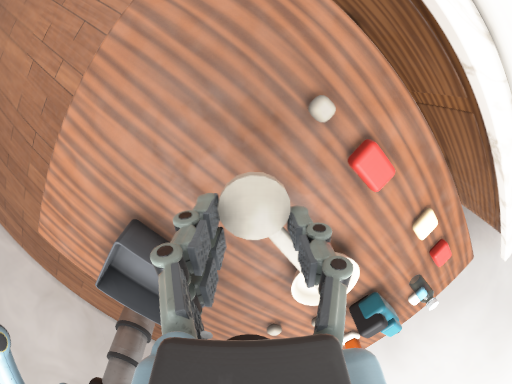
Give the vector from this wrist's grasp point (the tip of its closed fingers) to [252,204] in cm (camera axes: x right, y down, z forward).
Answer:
(-0.1, -1.5, -1.1)

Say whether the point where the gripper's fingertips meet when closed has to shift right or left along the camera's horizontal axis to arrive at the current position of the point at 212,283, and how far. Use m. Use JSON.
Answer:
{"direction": "left", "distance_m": 0.024}

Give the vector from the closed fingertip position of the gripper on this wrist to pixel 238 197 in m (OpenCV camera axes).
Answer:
(-0.010, -0.019, -0.012)

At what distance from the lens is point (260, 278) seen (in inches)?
13.39

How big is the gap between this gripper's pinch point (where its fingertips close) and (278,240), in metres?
0.02

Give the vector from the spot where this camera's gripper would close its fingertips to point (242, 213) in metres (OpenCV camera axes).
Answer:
(-0.008, -0.009, -0.009)

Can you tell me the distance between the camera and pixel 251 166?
264 mm

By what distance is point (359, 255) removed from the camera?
0.33 m

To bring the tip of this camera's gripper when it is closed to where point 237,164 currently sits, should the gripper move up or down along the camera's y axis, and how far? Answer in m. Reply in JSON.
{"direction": "up", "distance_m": 0.055}

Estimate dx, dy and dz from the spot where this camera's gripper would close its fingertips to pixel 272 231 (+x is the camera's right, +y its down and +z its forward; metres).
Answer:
(0.012, 0.003, 0.001)

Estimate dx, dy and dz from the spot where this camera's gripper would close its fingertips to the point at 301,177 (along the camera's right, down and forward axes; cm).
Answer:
(5.7, -4.1, 12.9)

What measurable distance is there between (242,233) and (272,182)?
0.04 metres

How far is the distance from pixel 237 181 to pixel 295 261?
7.7cm

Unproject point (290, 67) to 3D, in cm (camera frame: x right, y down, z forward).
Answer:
(3.8, -13.8, 21.8)

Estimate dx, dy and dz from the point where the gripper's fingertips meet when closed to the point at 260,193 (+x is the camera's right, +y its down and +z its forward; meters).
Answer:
(0.003, -0.022, -0.013)

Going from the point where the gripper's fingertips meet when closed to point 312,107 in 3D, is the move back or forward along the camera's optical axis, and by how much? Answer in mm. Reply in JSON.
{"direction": "forward", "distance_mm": 77}

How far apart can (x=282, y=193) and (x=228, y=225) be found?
40 millimetres

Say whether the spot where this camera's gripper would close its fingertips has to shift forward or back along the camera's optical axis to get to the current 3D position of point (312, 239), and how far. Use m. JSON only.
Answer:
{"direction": "back", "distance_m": 0.027}

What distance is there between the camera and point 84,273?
140.5 cm

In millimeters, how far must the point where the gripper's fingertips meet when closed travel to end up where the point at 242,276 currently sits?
223
